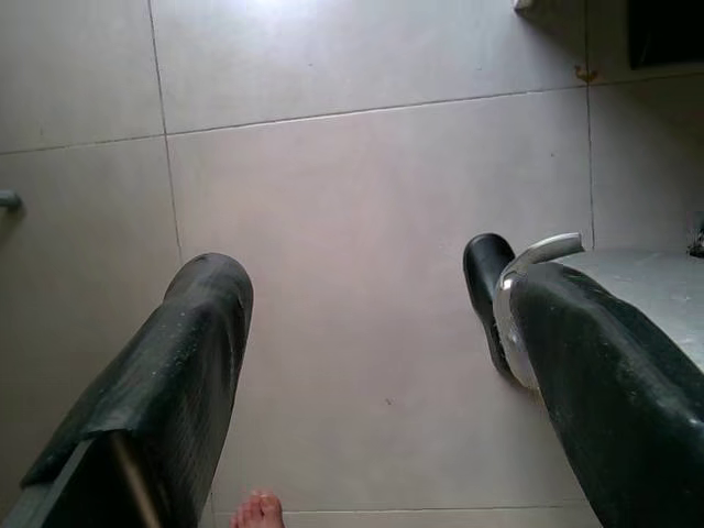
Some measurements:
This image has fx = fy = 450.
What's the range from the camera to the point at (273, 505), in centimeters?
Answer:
55.8 cm
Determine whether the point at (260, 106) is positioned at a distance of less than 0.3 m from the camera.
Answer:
No
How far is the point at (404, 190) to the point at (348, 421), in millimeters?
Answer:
333 mm
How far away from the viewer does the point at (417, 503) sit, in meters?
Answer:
0.638 m
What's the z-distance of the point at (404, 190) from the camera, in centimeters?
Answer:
59.2 cm
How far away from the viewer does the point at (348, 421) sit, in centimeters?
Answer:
63.0 cm
